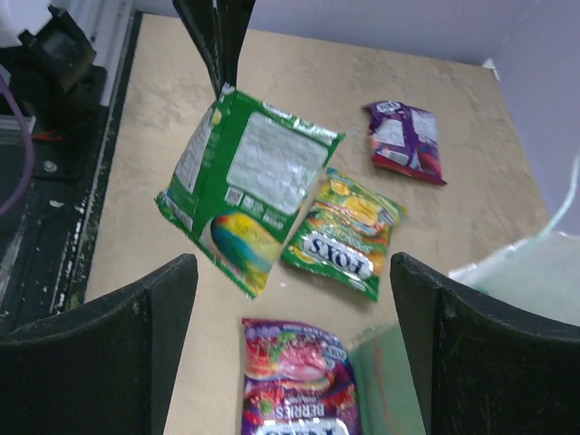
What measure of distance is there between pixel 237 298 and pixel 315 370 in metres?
0.126

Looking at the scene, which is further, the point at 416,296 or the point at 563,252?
the point at 563,252

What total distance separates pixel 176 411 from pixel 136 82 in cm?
47.0

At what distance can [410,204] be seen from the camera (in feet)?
1.817

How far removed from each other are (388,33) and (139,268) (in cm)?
63.9

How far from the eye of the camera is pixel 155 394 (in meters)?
0.106

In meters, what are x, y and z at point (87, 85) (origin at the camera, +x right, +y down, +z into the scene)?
(-0.304, -0.199, 0.513)

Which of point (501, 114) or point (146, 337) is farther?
point (501, 114)

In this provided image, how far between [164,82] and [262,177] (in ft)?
1.316

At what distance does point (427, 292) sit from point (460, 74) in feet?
2.496

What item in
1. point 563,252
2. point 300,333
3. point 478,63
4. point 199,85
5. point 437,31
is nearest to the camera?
point 563,252

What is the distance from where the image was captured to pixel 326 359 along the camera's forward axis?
0.389 m

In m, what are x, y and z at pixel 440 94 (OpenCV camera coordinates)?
(0.281, -0.248, 0.685)

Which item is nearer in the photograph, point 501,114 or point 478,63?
point 501,114

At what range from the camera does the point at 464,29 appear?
2.346ft

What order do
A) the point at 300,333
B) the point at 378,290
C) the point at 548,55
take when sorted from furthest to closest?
the point at 548,55 → the point at 378,290 → the point at 300,333

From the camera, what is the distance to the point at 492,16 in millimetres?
696

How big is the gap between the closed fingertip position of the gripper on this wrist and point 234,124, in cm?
13.4

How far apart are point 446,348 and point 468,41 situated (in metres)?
0.831

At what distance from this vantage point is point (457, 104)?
68.2 centimetres

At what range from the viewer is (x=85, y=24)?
568 millimetres

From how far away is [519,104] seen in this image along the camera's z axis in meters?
0.703

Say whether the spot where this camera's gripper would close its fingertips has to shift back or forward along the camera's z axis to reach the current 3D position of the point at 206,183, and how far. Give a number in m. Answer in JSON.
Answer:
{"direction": "forward", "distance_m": 0.121}

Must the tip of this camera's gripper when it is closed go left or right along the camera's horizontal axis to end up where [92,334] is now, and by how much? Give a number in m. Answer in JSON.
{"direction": "left", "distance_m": 0.041}

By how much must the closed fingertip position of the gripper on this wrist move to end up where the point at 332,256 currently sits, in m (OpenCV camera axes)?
(0.048, 0.029, 0.315)

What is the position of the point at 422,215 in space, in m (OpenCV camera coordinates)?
(0.196, -0.011, 0.550)

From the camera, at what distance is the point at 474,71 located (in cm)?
74.2
